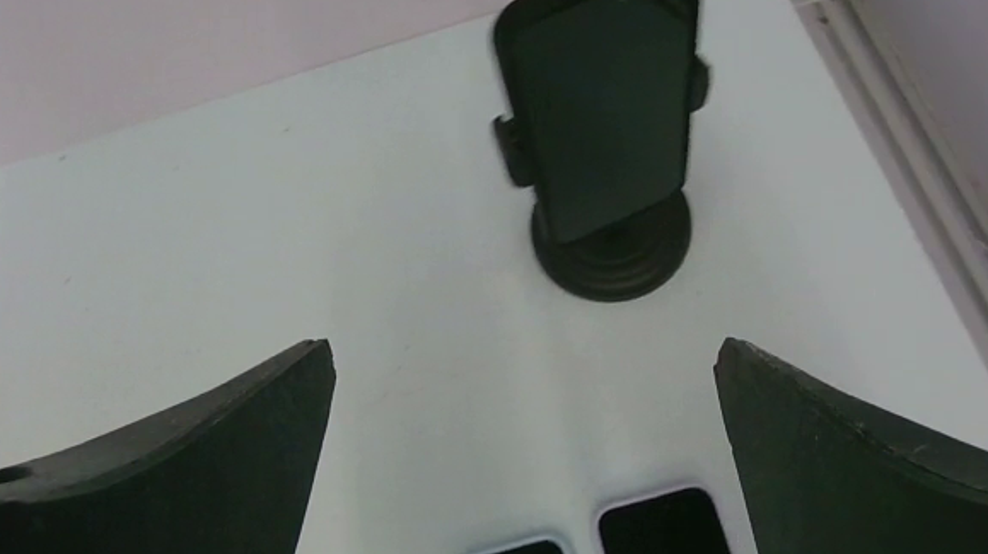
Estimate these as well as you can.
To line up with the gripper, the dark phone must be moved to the left in this image.
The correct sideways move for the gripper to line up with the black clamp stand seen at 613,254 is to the right.
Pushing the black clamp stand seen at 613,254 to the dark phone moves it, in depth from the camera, closer
